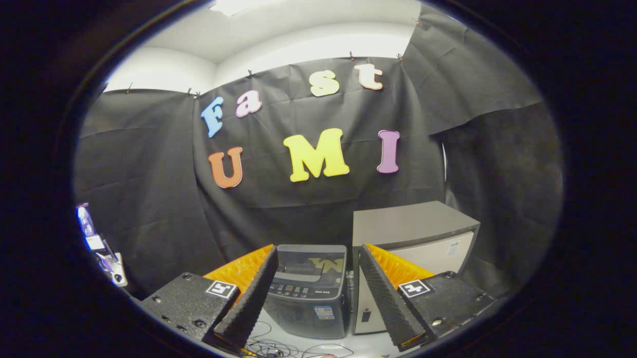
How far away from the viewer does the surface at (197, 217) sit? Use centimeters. Approximately 82 centimeters.
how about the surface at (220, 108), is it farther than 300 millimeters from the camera Yes.
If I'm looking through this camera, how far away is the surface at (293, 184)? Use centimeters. Approximately 73 centimeters.
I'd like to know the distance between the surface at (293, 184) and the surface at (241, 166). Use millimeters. Approximately 290 millimeters.
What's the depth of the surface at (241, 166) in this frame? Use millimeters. Approximately 752 millimeters.
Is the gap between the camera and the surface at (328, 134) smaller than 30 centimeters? No.
